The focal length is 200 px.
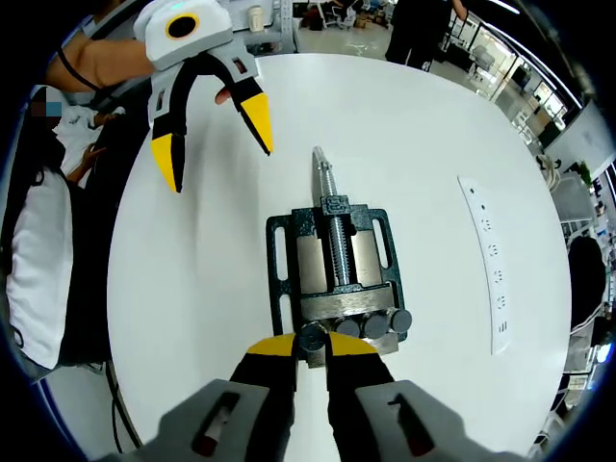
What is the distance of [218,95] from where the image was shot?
0.163m

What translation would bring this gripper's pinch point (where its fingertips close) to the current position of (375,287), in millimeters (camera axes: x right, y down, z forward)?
(51, -20, 38)

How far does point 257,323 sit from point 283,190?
6.07 inches

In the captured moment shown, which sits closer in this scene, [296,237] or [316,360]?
[316,360]

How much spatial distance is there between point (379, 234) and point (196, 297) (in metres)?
0.218

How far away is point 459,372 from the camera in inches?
6.69

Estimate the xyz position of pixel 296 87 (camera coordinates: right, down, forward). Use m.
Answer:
(-0.027, -0.292, 0.315)

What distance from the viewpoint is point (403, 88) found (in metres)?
0.344

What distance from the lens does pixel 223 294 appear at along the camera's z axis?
197 mm

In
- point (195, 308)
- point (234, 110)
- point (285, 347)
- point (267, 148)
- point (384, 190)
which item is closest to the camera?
point (285, 347)

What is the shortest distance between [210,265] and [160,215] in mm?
114

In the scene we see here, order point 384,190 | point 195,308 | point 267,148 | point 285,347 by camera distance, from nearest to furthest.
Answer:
point 285,347
point 267,148
point 195,308
point 384,190

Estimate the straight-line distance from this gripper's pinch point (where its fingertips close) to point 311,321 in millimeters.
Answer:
29

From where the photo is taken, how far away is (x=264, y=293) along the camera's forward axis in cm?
20.0

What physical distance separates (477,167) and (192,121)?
0.543 metres

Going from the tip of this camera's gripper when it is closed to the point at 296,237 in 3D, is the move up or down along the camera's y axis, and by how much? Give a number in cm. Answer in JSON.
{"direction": "up", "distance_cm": 6.3}

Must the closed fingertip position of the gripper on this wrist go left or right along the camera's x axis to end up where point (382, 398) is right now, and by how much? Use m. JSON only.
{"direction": "right", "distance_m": 0.019}

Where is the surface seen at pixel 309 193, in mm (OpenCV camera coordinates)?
(-2, -52, 237)

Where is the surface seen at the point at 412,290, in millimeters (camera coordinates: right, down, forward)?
(115, 59, 206)

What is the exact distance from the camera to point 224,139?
0.867 feet

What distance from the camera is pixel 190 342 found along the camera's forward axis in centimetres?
17.7

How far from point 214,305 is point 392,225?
22.2 cm

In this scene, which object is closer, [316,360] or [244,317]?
[316,360]

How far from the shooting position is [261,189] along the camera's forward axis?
0.778ft

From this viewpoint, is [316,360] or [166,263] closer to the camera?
[316,360]

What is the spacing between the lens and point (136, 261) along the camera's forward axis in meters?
0.200

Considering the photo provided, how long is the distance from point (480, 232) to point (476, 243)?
2.4cm
